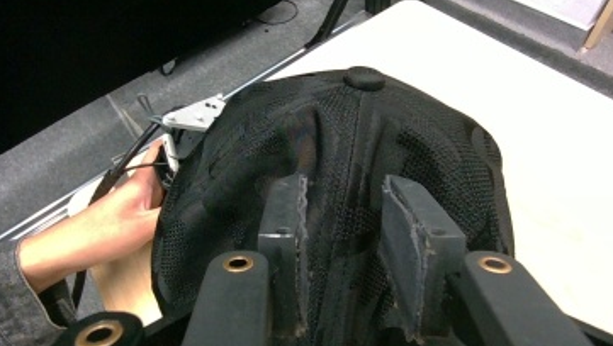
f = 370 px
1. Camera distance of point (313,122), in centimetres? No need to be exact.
Roughly 13 centimetres from the viewpoint.
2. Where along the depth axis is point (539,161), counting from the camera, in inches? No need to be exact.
Estimated at 16 inches.
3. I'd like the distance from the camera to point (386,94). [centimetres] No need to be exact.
It's 14 centimetres away.
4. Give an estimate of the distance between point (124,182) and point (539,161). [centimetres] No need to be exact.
Somewhere around 44 centimetres.
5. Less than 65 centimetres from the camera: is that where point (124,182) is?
Yes.
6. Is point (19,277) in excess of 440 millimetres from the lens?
No.
